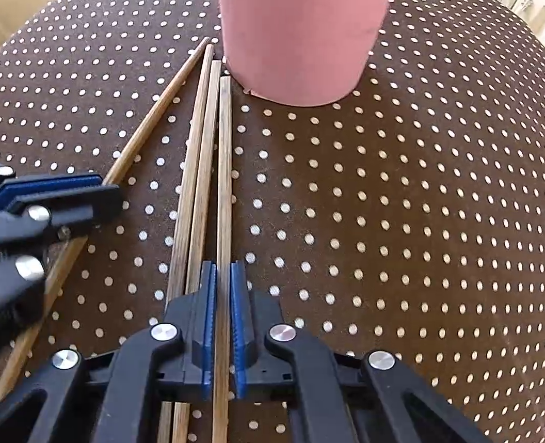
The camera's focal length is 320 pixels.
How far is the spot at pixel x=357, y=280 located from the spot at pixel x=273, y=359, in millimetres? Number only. 66
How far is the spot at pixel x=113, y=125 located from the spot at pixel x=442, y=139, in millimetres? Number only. 175
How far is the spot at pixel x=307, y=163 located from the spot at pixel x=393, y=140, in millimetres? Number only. 49
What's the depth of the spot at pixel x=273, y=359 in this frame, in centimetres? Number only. 7.6
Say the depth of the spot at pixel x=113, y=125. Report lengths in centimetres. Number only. 13.8
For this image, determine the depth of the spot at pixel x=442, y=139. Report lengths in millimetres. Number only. 154
